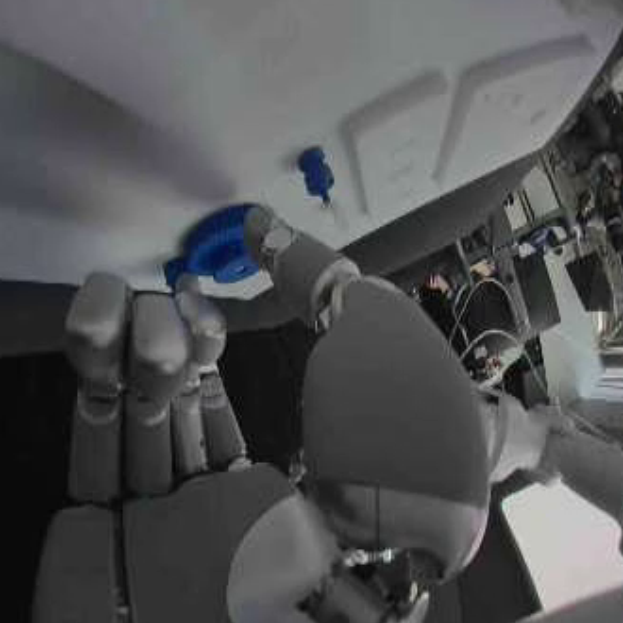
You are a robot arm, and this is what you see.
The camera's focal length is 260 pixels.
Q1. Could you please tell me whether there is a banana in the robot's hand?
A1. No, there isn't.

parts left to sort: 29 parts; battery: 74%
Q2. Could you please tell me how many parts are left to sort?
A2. There are 29 parts left to sort.

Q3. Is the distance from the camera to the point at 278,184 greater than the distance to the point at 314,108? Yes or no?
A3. yes

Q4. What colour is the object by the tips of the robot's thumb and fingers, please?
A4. The object by the fingertips is blue.

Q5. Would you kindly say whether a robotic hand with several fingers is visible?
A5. Yes, a robotic hand with several fingers is visible.

